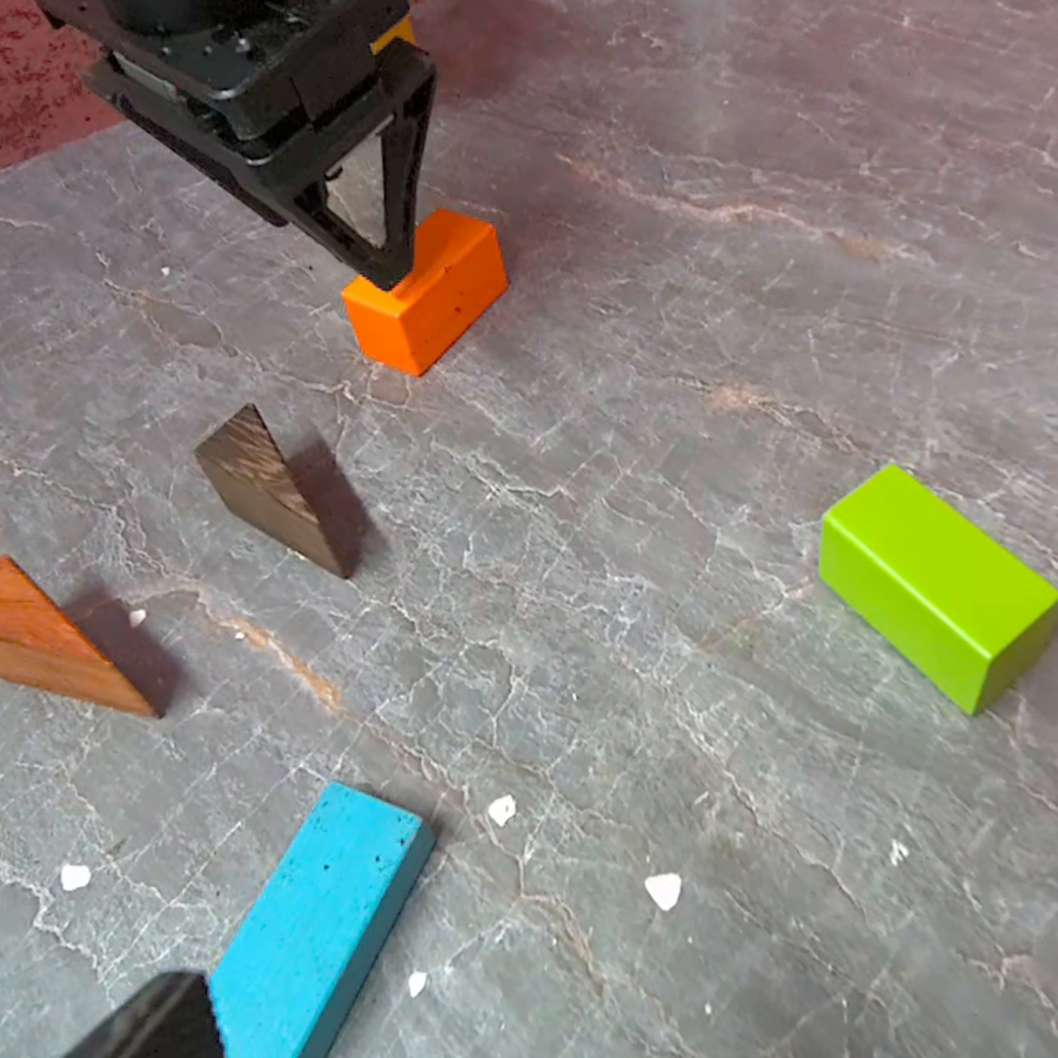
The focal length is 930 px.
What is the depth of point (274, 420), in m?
0.357
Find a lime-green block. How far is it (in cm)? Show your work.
Location: (916, 566)
Edge pixels: (886, 638), (980, 529)
Apparent size = √((980 − 886)² + (638 − 529)²) = 144 px
Actual size ≈ 3.8 cm
Depth = focal length × actual size / apparent size = 930 × 3.8 / 144 = 24.5 cm
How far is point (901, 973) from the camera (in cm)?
21.7
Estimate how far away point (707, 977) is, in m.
0.220
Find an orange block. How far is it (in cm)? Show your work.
Location: (411, 320)
Edge pixels: (363, 352), (491, 224)
Apparent size = √((491 − 363)² + (352 − 224)²) = 181 px
Actual size ≈ 6.9 cm
Depth = focal length × actual size / apparent size = 930 × 6.9 / 181 = 35.5 cm
